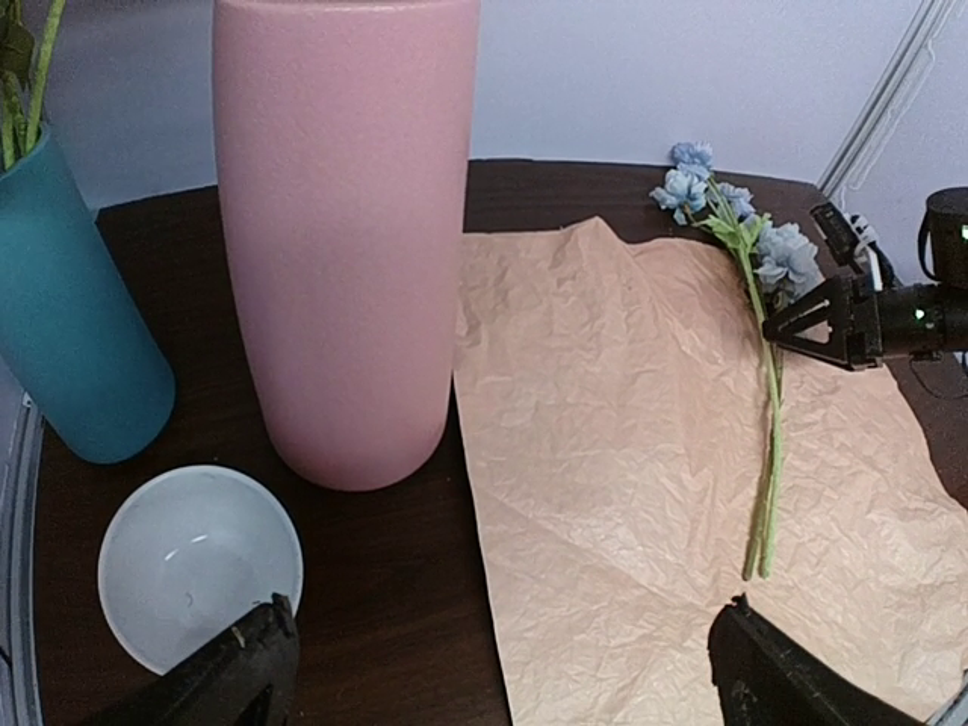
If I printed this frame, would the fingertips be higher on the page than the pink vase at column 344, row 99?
No.
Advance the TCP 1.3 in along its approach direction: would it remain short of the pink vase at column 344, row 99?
Yes.
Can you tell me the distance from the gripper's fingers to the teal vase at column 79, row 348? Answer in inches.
~10.3 in.
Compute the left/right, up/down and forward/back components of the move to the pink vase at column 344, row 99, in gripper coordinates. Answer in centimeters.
Left: 4.5 cm / up: 10.5 cm / forward: 8.0 cm.
